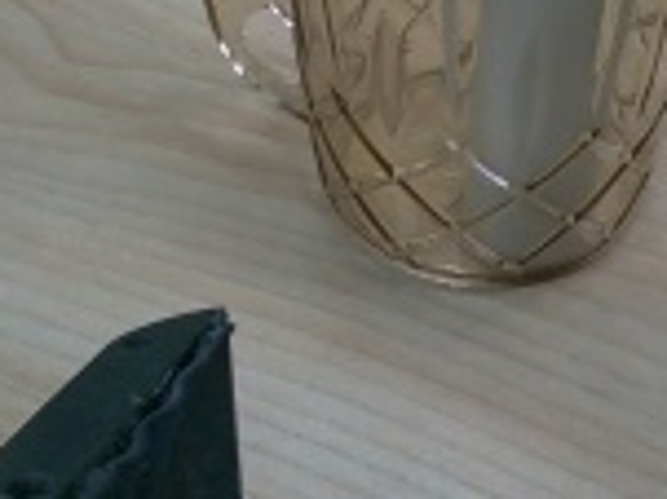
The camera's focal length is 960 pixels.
Operator: From the camera's point of view, is pixel 638,399 or pixel 15,99 farther away?
a) pixel 15,99
b) pixel 638,399
Robot: a) pixel 15,99
Operator: How far apart, point to point, are pixel 448,112 and pixel 306,448?
a) 0.06 m
b) 0.04 m
c) 0.09 m
Robot: a) 0.06 m
Operator: Which one is farther, camera-wise: pixel 448,112 or pixel 554,293?
a) pixel 448,112
b) pixel 554,293
Robot: b) pixel 554,293
Operator: Please tell me the depth of pixel 302,373 as seen from the camera.
a) 0.18 m
b) 0.12 m
Robot: a) 0.18 m
Operator: What's the camera's distance to pixel 377,483?
a) 0.10 m
b) 0.16 m
c) 0.43 m
d) 0.26 m
Robot: b) 0.16 m
Operator: Is pixel 306,448 less than 0.1 m away from where the picture was taken?
a) No
b) Yes
Robot: a) No
Operator: I'd like to know the distance between pixel 15,99 and pixel 638,399.
a) 0.31 m
b) 0.04 m
c) 0.16 m
d) 0.08 m
Robot: c) 0.16 m
Operator: How far is pixel 377,483 away from pixel 554,293?
a) 0.05 m
b) 0.03 m
Robot: a) 0.05 m
